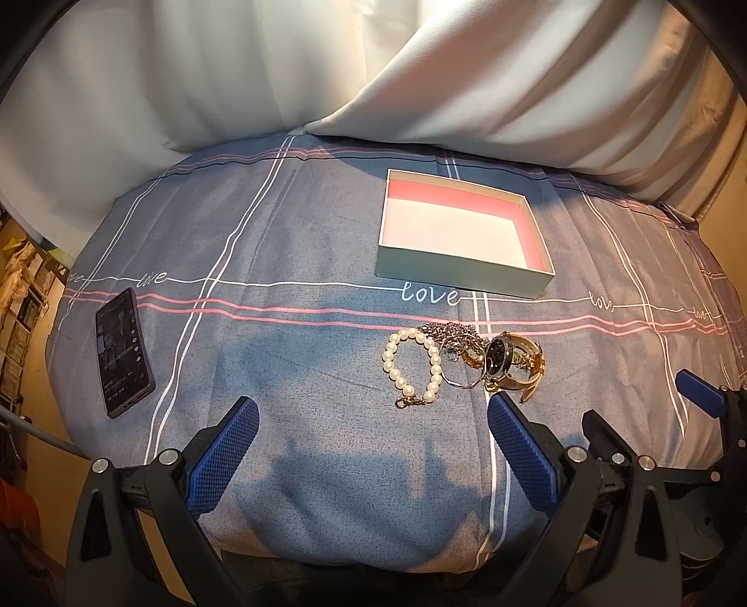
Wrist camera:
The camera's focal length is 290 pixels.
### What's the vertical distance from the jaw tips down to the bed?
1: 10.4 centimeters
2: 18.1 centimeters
1

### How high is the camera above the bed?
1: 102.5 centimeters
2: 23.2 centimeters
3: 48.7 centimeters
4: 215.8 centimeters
2

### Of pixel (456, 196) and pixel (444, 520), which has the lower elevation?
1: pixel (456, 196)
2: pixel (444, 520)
2

